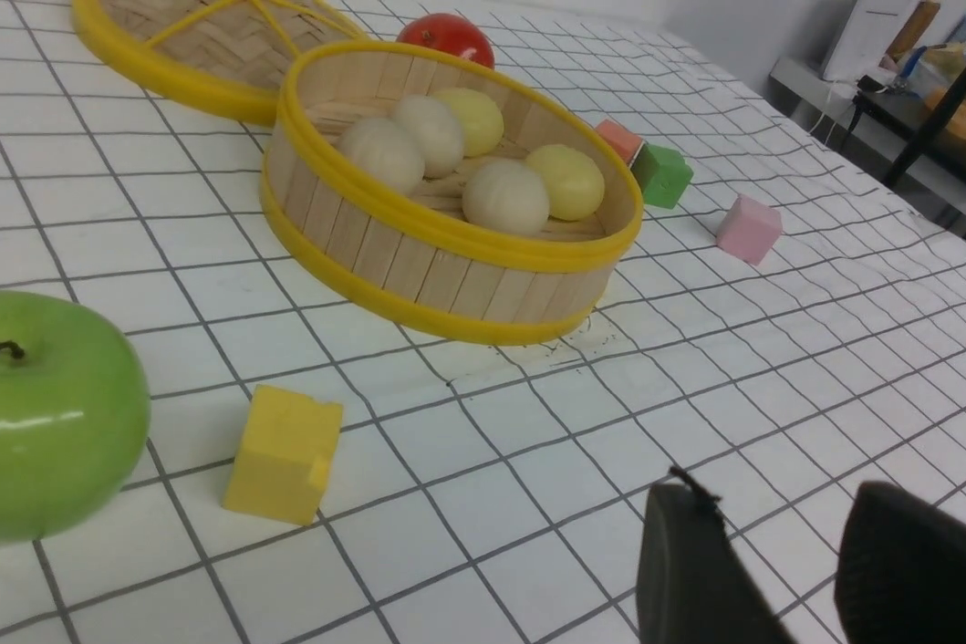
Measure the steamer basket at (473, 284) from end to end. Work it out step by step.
True size ≈ 19.4 cm
Edges: (277, 123), (612, 269)
Apparent size = sqrt((612 - 277)^2 + (269 - 123)^2) = 365 px
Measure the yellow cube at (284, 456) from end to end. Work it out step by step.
True size ≈ 4.7 cm
Edges: (268, 517), (301, 394)
Apparent size = sqrt((301 - 268)^2 + (517 - 394)^2) = 127 px
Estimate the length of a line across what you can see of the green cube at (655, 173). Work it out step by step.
True size ≈ 4.5 cm
Edges: (634, 161), (684, 191)
Apparent size = sqrt((684 - 634)^2 + (191 - 161)^2) = 58 px
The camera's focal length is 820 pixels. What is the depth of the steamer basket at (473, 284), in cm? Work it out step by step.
Distance = focal length * true size / apparent size = 820 * 19.4 / 365 = 43.6 cm
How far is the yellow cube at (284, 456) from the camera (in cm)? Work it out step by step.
Distance = focal length * true size / apparent size = 820 * 4.7 / 127 = 30.3 cm
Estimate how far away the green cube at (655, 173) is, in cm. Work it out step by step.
Distance = focal length * true size / apparent size = 820 * 4.5 / 58 = 63.6 cm
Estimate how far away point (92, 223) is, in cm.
40.0
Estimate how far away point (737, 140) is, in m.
0.847
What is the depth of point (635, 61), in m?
0.927
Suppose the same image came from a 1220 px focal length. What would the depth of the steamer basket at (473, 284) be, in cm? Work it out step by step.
Distance = focal length * true size / apparent size = 1220 * 19.4 / 365 = 64.8 cm
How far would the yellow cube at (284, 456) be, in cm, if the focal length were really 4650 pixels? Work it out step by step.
Distance = focal length * true size / apparent size = 4650 * 4.7 / 127 = 172.1 cm
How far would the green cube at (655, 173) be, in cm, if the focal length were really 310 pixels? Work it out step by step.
Distance = focal length * true size / apparent size = 310 * 4.5 / 58 = 24.1 cm
